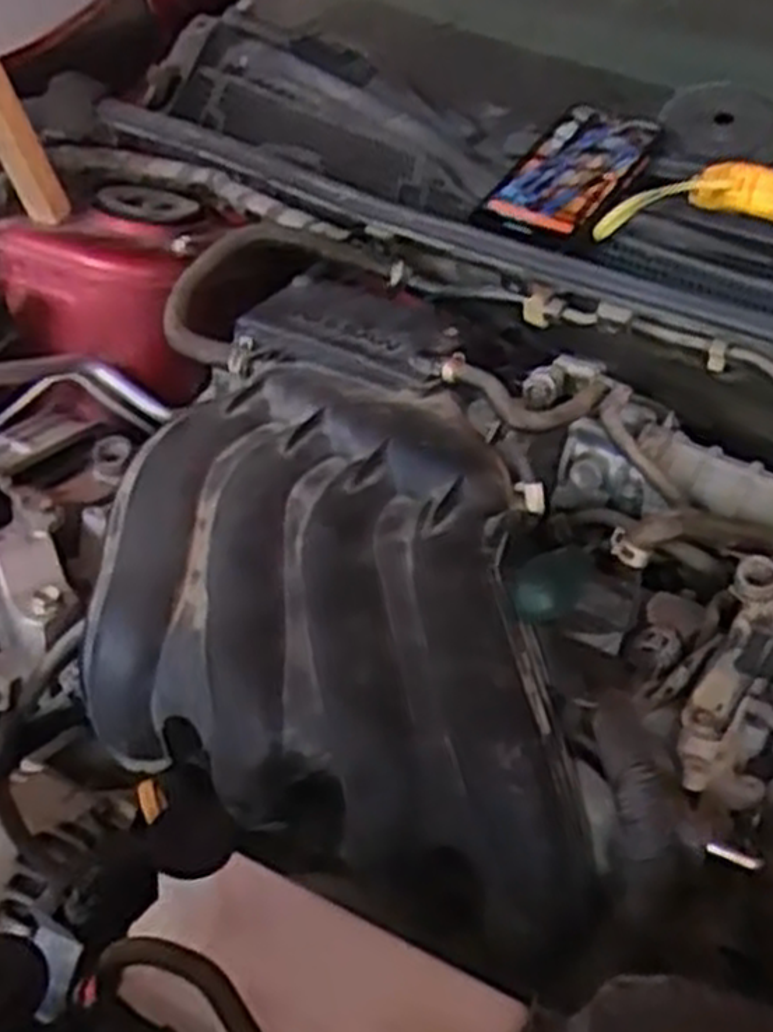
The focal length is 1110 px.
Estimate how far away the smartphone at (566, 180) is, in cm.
79.4
